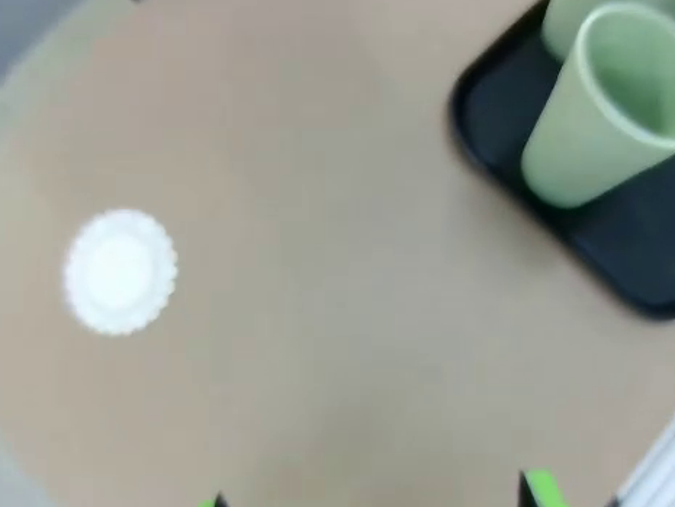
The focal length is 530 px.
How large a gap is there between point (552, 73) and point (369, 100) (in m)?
0.153

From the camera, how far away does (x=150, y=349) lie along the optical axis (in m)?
0.381

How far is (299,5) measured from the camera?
0.422 m

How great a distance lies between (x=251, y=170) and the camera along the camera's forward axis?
15.66 inches

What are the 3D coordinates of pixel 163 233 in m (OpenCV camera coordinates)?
(-0.134, -0.017, 0.395)

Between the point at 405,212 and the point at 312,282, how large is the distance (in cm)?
8.4

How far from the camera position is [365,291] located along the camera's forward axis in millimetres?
377

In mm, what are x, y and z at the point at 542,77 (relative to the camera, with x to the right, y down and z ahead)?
(164, -145, 393)

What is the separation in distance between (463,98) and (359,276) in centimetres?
16.1

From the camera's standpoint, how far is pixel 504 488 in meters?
0.346

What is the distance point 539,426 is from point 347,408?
5.57 inches

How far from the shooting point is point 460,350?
36.5 cm

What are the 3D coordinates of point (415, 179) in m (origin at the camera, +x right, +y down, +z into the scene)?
(0.058, -0.055, 0.388)

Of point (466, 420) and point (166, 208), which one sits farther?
point (166, 208)

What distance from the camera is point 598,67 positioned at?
30.3 cm

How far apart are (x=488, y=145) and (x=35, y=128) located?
0.392m

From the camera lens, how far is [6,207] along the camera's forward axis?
411 mm

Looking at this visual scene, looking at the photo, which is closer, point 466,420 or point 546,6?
point 466,420

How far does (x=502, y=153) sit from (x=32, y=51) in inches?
66.72

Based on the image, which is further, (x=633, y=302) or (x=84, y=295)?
(x=84, y=295)

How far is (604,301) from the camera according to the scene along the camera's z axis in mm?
363
